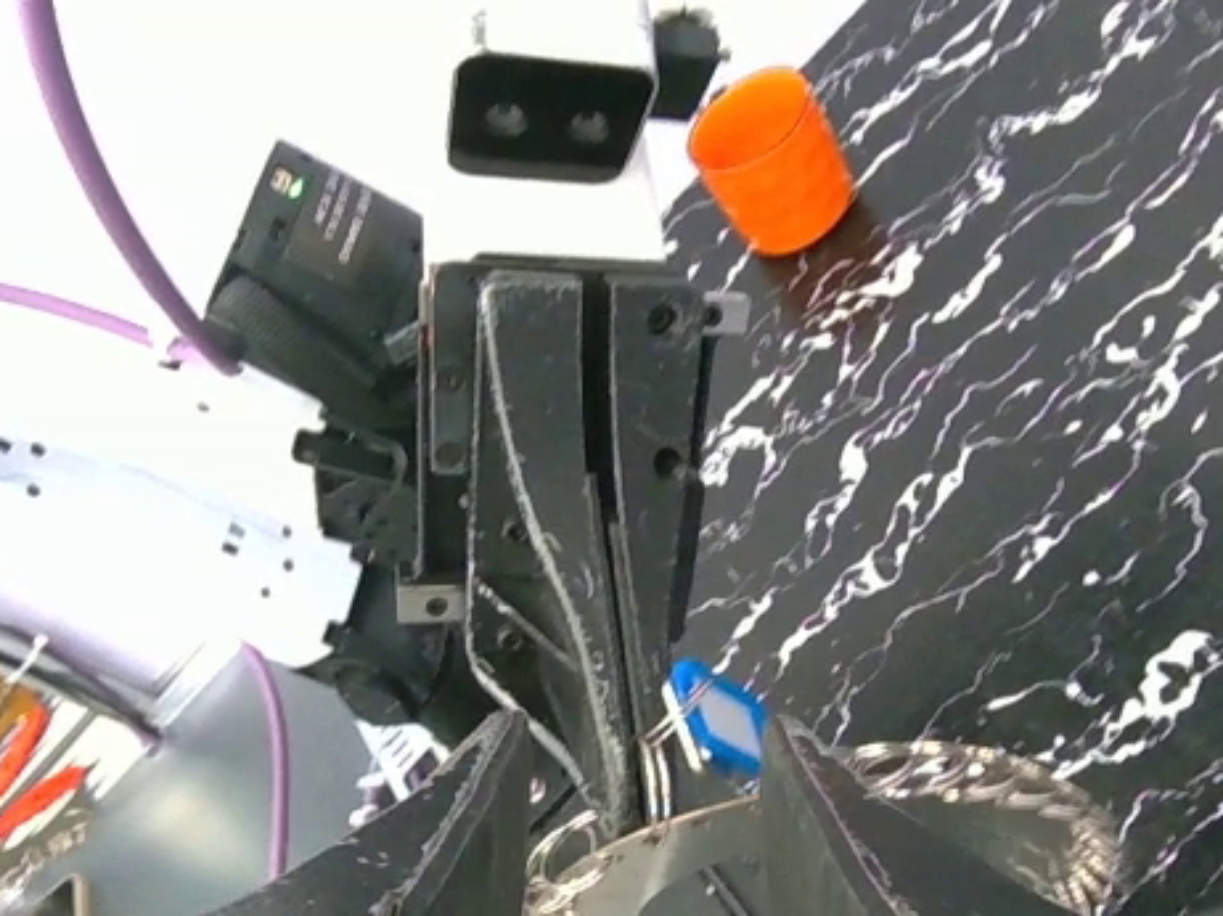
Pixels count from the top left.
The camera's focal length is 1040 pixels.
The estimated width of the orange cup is 3.3 inches.
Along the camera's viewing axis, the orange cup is 25.1 inches out.
